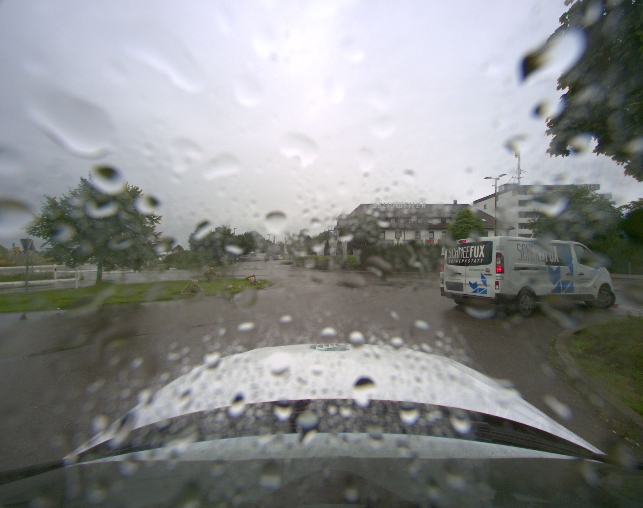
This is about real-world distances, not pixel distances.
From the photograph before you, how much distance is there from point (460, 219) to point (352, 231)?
12.3 m

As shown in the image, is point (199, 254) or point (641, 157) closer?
point (641, 157)

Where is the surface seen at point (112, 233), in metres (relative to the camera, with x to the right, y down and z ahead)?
(-10.50, -0.92, 11.82)

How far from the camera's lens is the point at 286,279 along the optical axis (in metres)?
16.9

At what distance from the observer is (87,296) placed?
27.1 feet

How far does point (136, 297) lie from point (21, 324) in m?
3.46

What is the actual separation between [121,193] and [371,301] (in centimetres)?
1231

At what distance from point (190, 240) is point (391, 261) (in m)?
32.6

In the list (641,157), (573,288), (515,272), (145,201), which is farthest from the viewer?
(145,201)

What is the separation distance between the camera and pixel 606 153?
10.4 ft

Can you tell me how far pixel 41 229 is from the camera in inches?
413

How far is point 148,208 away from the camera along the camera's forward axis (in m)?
12.9

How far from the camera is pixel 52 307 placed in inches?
274

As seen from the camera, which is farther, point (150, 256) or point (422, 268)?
point (422, 268)

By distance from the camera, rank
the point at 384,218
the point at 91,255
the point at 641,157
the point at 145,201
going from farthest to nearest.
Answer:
the point at 384,218
the point at 145,201
the point at 91,255
the point at 641,157

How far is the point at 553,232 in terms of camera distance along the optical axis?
2449 centimetres

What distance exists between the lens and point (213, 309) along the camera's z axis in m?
6.74

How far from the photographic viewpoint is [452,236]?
2553cm

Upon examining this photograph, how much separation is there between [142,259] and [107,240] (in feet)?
5.75

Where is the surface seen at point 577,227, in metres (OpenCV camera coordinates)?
(24.50, -2.38, 23.44)

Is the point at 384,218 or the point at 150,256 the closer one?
the point at 150,256

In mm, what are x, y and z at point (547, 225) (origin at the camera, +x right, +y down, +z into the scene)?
(23288, -2795, 25272)

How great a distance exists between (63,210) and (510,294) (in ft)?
55.0
